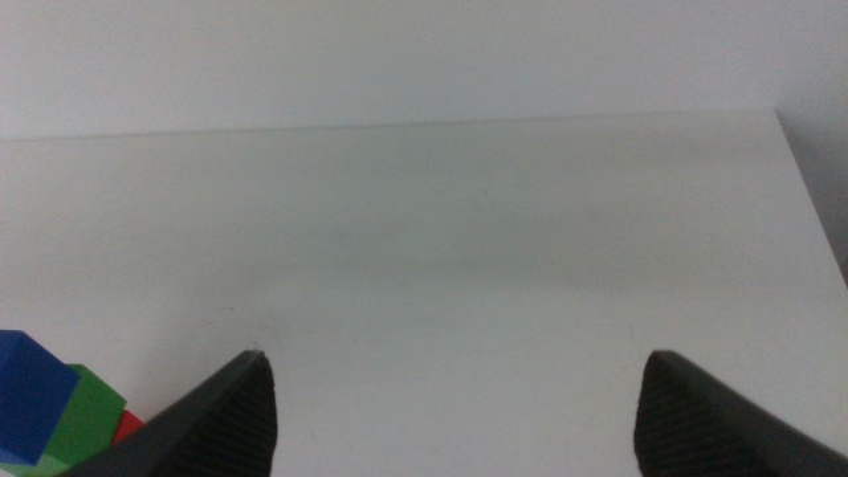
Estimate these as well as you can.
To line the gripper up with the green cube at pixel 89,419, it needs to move 19.4 centimetres left.
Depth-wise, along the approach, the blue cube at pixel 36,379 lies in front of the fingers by 16.0 centimetres.
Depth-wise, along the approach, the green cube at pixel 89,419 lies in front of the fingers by 18.0 centimetres.
